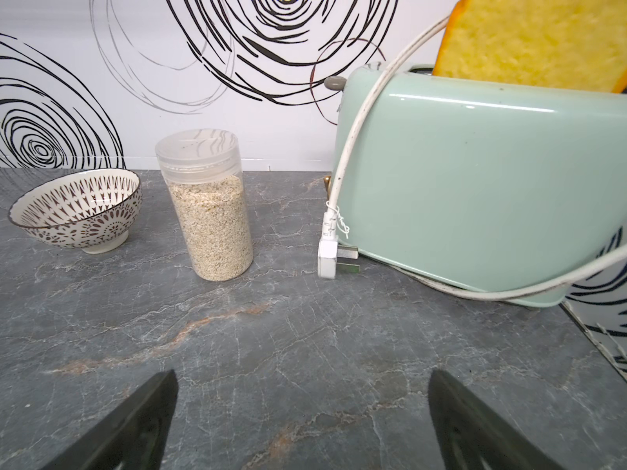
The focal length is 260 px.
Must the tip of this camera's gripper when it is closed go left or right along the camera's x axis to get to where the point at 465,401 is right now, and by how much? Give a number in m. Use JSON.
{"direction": "right", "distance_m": 0.048}

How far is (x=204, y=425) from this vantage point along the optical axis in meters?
0.169

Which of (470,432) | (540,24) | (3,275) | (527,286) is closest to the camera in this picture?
(470,432)

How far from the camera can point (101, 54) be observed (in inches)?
15.21

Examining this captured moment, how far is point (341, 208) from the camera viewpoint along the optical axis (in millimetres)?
238

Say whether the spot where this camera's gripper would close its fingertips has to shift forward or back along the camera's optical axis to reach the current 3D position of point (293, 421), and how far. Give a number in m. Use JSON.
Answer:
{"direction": "forward", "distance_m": 0.079}

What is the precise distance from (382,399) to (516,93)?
20.6 cm

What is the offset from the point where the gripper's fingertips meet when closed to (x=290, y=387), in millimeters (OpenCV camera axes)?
(-14, 52, 95)

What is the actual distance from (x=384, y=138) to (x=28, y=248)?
39.7 centimetres

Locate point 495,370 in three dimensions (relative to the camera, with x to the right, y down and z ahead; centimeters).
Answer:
(13.7, 9.6, 20.5)

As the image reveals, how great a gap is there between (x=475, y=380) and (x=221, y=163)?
241mm

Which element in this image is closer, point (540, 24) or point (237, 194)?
point (540, 24)

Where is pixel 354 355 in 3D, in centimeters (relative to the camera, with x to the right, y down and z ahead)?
(3.2, 8.8, 21.0)

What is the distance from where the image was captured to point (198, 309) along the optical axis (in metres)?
0.236

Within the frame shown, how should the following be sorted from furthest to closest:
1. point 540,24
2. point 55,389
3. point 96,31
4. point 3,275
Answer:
1. point 96,31
2. point 3,275
3. point 55,389
4. point 540,24

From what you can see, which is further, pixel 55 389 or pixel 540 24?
pixel 55 389

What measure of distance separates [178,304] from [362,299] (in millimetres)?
170

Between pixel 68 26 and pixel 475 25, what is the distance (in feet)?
1.705

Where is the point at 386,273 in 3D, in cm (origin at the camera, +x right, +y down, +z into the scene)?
(7.5, 3.7, 27.4)

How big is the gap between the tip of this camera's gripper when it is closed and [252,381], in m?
0.117

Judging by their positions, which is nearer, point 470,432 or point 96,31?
point 470,432

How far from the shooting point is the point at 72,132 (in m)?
0.446

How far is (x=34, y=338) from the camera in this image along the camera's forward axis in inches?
8.24

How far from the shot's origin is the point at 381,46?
0.390 meters

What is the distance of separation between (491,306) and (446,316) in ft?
0.159

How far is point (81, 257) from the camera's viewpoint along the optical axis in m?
0.281

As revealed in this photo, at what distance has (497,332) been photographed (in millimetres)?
230
